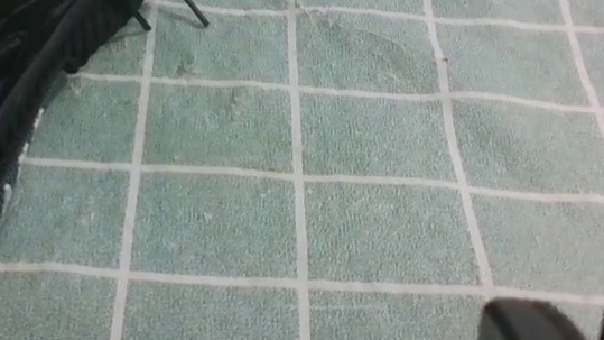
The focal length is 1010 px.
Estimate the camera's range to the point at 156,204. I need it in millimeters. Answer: around 282 mm
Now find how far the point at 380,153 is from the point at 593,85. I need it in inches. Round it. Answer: around 3 in
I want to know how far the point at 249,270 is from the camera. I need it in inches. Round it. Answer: around 11 in
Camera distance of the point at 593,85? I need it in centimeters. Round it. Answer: around 34 cm
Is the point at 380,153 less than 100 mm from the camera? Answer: no
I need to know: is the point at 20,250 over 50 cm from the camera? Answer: no
